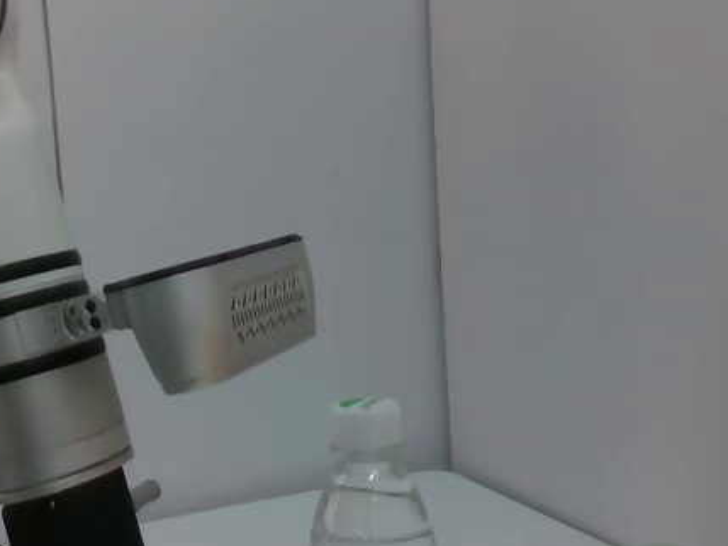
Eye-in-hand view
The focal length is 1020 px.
depth reading for the spot at [28, 267]:
40.2 cm
estimated 3D distance, the spot at [28, 267] to the spot at [372, 39]:
59.6 cm
farther one between the spot at [375, 524] and the spot at [177, 99]:
The spot at [177, 99]
line length the spot at [177, 99] to the spot at [606, 221]:
37.2 cm
